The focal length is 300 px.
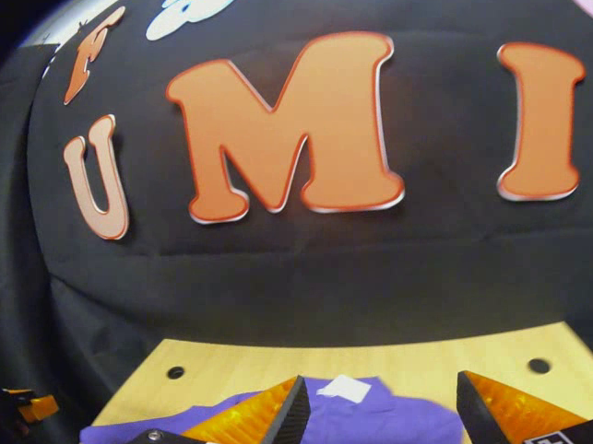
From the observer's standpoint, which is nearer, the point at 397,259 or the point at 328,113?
the point at 328,113

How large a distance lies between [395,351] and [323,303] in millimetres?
219

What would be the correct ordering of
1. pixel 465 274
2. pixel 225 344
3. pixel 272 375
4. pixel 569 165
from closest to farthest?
pixel 569 165, pixel 465 274, pixel 272 375, pixel 225 344

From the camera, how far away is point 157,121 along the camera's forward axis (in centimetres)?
45.7

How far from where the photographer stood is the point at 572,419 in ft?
0.147

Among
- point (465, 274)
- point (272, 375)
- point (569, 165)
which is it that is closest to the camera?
point (569, 165)

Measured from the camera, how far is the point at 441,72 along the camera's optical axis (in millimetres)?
322

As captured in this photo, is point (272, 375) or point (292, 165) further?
point (272, 375)

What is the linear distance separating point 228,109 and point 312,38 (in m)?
0.168

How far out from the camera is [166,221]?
0.538 m

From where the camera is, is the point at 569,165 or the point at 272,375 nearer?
the point at 569,165

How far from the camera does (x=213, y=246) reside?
536 mm

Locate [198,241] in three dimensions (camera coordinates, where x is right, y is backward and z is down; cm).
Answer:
(-18.7, -53.9, 3.7)

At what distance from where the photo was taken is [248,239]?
0.508 meters

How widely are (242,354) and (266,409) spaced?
0.642m

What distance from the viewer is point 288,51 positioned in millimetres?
365

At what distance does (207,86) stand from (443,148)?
37.2 cm

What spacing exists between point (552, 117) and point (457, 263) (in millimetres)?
329

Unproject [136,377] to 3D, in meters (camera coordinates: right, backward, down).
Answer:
(-0.472, -0.612, 0.438)

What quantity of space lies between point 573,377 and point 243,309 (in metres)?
0.716

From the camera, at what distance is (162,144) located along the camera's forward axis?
0.469m

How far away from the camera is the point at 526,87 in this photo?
0.948ft

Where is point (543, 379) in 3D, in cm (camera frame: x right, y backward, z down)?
(45.0, -33.2, 33.5)
